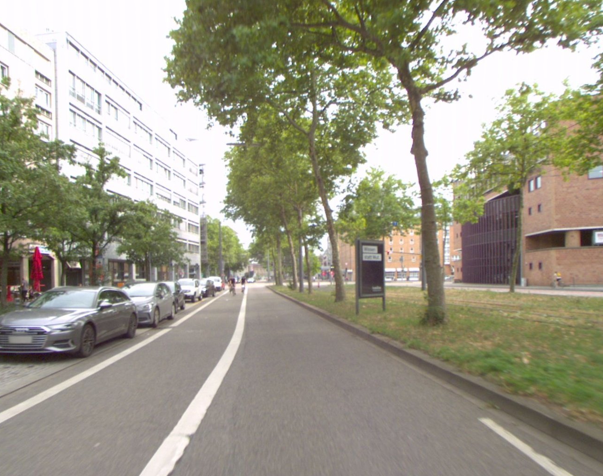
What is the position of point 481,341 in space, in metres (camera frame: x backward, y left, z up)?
(-8.58, -3.54, -2.08)

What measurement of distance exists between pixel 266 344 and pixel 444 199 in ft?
103

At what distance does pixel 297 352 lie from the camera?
9.00 metres

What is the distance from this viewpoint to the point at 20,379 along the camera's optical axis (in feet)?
22.8

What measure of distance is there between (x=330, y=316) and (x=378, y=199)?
39.3 m

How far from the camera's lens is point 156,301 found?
14.2 m

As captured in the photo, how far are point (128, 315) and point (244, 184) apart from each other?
20.5 meters

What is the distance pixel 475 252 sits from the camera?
65.1 meters

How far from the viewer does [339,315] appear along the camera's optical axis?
1507 centimetres

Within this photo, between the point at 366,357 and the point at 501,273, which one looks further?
the point at 501,273

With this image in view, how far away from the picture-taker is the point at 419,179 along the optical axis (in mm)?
10576

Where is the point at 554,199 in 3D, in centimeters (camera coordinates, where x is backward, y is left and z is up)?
(-4810, -2665, 391)

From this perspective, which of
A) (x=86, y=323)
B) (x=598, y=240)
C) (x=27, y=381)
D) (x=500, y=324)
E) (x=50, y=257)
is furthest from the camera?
(x=598, y=240)

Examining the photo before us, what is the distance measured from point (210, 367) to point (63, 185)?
38.6ft

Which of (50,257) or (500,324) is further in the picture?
(50,257)

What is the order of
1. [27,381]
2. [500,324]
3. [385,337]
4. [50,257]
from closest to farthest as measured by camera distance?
1. [27,381]
2. [385,337]
3. [500,324]
4. [50,257]

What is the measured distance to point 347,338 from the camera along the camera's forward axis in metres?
10.9

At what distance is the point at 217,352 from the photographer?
9.28 metres

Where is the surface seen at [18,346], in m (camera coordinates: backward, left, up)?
(-7.36, 5.28, -2.02)

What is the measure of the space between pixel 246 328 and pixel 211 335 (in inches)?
61.4

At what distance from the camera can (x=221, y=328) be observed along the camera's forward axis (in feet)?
45.3

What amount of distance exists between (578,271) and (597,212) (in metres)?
6.26
